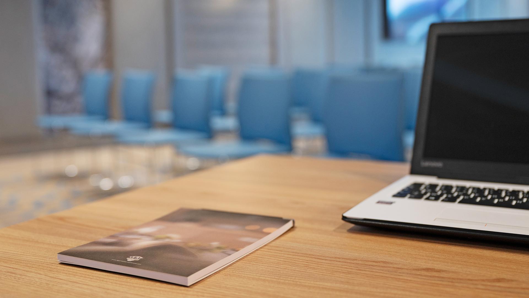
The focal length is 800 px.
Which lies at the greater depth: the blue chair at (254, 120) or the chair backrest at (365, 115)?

The blue chair, I'd say.

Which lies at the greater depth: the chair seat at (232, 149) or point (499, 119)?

The chair seat at (232, 149), I'd say.

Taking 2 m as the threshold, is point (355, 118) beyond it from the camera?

Yes.

